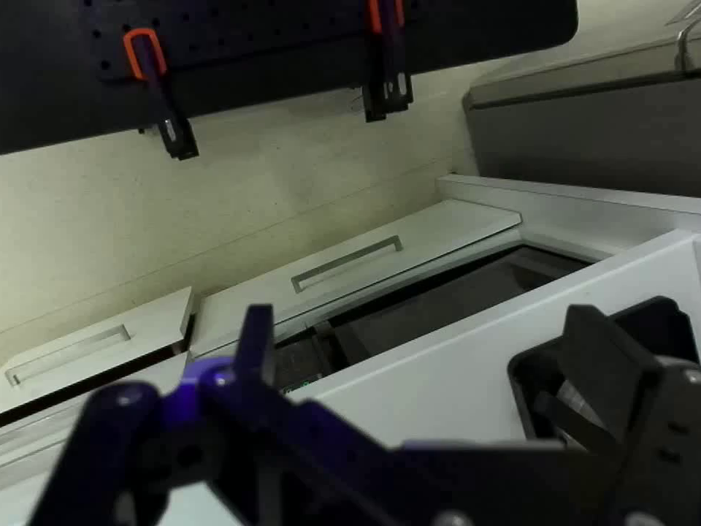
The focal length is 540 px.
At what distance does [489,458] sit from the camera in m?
0.095

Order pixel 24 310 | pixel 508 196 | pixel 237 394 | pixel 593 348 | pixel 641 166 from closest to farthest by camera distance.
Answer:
pixel 237 394 < pixel 593 348 < pixel 641 166 < pixel 508 196 < pixel 24 310

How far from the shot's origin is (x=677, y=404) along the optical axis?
10.5cm

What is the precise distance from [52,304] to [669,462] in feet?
4.595

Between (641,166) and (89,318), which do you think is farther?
(89,318)

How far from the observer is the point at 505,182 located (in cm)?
109.0

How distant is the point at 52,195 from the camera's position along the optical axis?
1.204 meters

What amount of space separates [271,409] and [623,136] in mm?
868

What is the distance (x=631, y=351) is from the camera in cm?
13.3

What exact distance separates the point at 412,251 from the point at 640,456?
0.976 m

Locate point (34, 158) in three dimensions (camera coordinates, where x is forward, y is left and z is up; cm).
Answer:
(117.6, 71.8, 23.7)

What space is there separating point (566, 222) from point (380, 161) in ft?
1.882

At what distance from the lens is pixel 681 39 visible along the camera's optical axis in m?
0.693

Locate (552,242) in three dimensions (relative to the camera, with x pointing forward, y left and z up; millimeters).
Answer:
(906, -330, 34)

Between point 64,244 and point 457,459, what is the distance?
4.388 ft

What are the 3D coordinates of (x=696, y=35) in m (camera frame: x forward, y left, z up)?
(0.672, -0.412, 0.273)

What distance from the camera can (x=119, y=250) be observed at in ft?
4.145

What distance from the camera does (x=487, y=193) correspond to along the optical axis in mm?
1134

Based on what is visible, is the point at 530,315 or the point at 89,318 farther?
the point at 89,318

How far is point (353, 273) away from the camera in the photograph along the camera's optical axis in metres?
1.048

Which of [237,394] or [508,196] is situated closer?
[237,394]

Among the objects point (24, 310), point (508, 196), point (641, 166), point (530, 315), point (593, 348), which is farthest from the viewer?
point (24, 310)

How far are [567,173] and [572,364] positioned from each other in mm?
896
